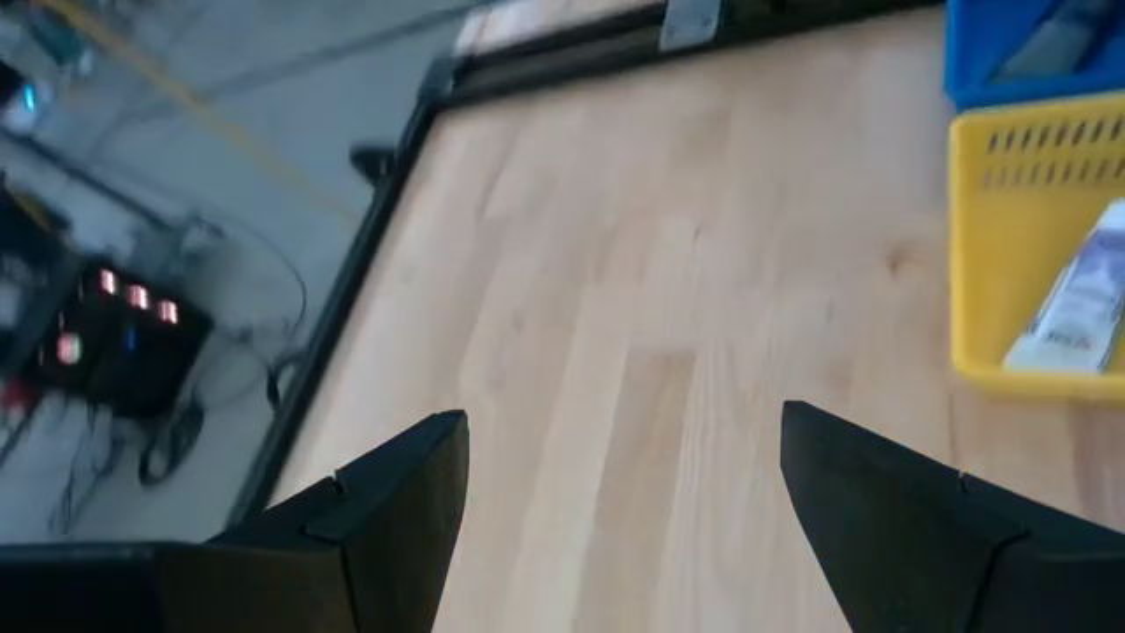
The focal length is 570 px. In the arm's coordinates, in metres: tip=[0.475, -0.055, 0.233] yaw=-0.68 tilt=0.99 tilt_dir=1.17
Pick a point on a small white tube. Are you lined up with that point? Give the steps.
Small white tube: at (1064, 343)
Where the gripper would land, going straight down: (769, 593)
Offset right in the image ≈ 0.160 m
Offset up in the image ≈ 0.098 m
Image right, in the arm's axes = (cos(yaw), sin(yaw)) = (cos(-0.68), sin(-0.68)) = (0.778, -0.629)
Image up, in the arm's axes = (-sin(yaw), cos(yaw)) = (0.629, 0.778)
Move = offset right × image right + offset up × image up = 0.160 × (0.778, -0.629) + 0.098 × (0.629, 0.778) = (0.186, -0.024) m
Goal = tip + move = (0.475, -0.055) + (0.186, -0.024) = (0.661, -0.079) m
Distance to move = √(0.186² + (-0.024)²) = 0.188 m
Lined up (within 0.02 m)? 0.188 ≥ 0.02, so no
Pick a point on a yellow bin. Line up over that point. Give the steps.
Yellow bin: at (1037, 155)
Where the gripper would land, going straight down: (769, 593)
Offset right in the image ≈ 0.183 m
Offset up in the image ≈ 0.200 m
Image right, in the arm's axes = (cos(yaw), sin(yaw)) = (cos(-0.68), sin(-0.68)) = (0.778, -0.629)
Image up, in the arm's axes = (-sin(yaw), cos(yaw)) = (0.629, 0.778)
Move = offset right × image right + offset up × image up = 0.183 × (0.778, -0.629) + 0.200 × (0.629, 0.778) = (0.268, 0.040) m
Goal = tip + move = (0.475, -0.055) + (0.268, 0.040) = (0.743, -0.015) m
Distance to move = √(0.268² + 0.040²) = 0.271 m
Lined up to begin with (within 0.02 m)? 0.271 ≥ 0.02, so no
